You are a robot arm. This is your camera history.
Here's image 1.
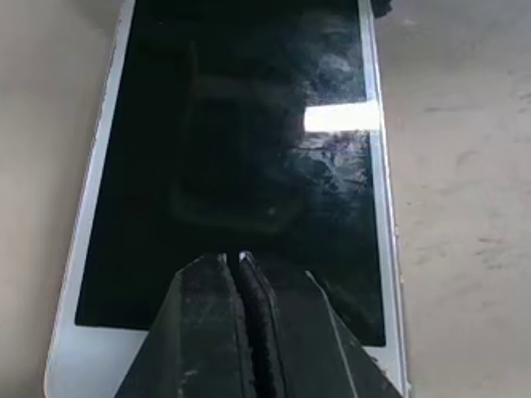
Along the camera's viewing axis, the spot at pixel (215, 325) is 7.2cm out.
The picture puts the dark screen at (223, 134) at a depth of 12.2cm.
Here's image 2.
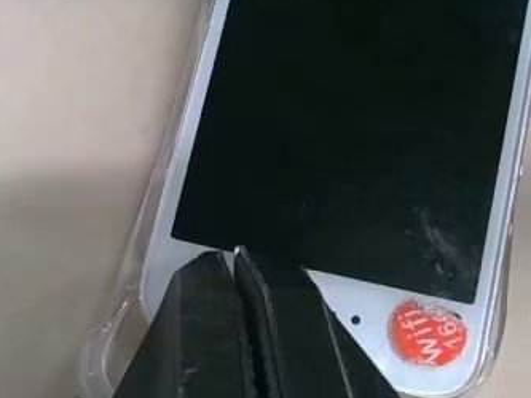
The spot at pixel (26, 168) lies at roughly 11.0cm from the camera.
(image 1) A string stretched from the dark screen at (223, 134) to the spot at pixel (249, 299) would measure 4.8cm.
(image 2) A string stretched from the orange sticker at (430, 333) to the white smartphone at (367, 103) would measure 3.8cm.
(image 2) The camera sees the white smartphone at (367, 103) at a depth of 10.8cm.
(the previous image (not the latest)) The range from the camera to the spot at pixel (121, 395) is 6.5cm.
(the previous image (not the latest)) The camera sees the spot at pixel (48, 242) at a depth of 11.4cm.
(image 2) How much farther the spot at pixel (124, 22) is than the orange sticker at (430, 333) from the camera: 2.3cm.
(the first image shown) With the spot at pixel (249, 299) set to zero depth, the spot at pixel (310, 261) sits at 2.5cm.
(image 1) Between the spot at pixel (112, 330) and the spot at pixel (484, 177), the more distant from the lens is the spot at pixel (484, 177).
